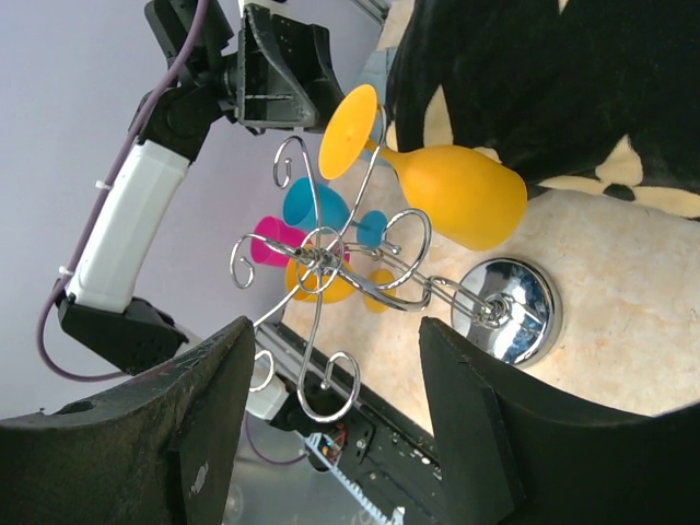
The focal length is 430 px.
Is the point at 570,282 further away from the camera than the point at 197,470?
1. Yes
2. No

1.

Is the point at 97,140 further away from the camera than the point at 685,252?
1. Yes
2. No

1.

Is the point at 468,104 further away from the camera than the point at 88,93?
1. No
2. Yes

1.

